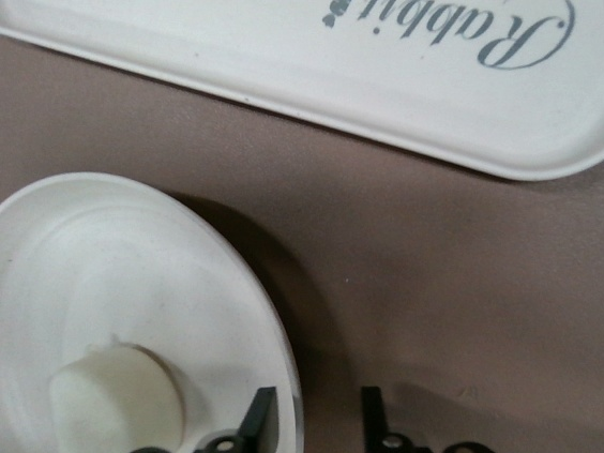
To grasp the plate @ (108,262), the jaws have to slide left.
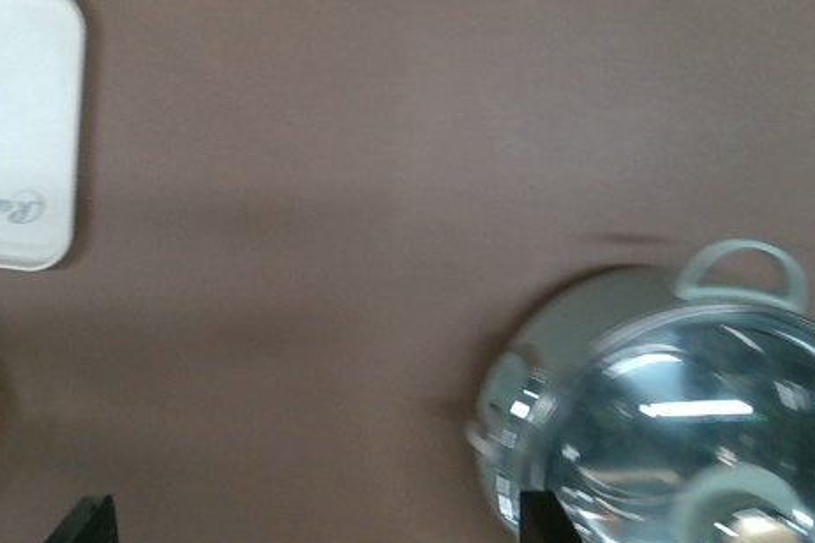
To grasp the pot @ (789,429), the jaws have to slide right.
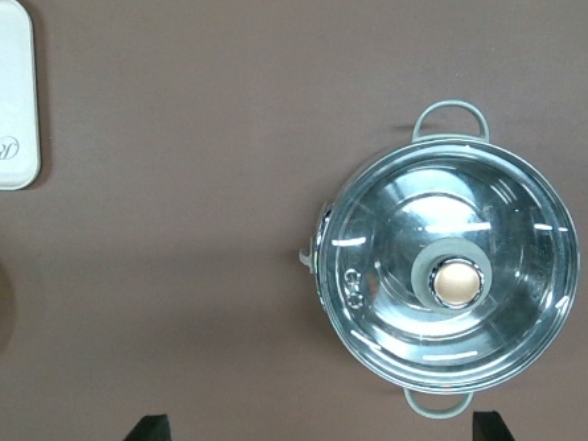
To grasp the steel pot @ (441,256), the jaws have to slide right.
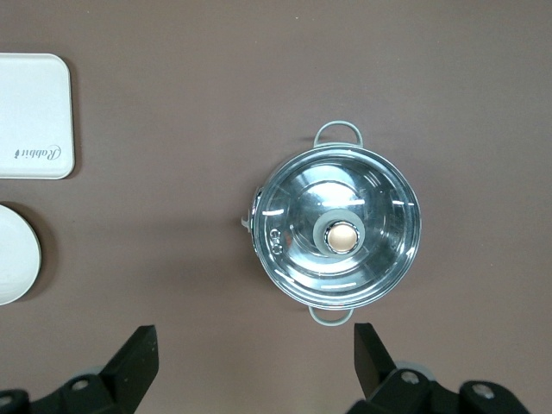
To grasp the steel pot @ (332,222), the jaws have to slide right.
